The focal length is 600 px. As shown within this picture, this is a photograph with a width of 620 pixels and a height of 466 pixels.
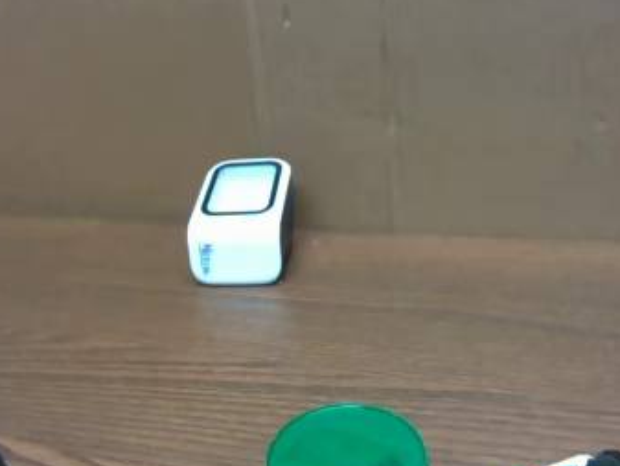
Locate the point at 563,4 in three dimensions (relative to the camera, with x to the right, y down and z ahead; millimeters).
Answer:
(214, -192, 513)

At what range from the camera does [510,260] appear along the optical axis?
0.56m

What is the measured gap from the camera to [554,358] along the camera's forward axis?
1.367 ft

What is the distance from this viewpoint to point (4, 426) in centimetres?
40.1

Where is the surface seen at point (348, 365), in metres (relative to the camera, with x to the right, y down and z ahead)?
(0.028, 0.096, 0.430)

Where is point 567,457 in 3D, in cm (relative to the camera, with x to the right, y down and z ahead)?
(14.4, 12.6, 33.1)

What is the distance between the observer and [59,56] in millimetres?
725

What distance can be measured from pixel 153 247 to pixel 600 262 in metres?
0.46

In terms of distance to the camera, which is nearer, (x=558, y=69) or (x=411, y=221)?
(x=558, y=69)

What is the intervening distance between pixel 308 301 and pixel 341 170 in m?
0.18

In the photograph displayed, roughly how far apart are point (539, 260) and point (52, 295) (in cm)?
47.0

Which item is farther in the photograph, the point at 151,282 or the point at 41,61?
the point at 41,61

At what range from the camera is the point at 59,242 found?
720 mm

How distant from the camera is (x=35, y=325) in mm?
531

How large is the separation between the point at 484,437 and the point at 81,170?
62.7cm

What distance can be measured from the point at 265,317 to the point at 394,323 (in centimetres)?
10.9

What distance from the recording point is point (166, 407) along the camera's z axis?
0.40 m

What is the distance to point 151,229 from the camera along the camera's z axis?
72.9cm

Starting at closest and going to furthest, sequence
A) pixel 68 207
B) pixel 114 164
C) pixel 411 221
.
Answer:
pixel 411 221 < pixel 114 164 < pixel 68 207

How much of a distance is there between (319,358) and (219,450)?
0.361 feet

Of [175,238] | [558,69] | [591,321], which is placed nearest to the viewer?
[591,321]

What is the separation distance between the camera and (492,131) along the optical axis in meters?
0.58

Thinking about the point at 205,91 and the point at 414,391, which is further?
the point at 205,91
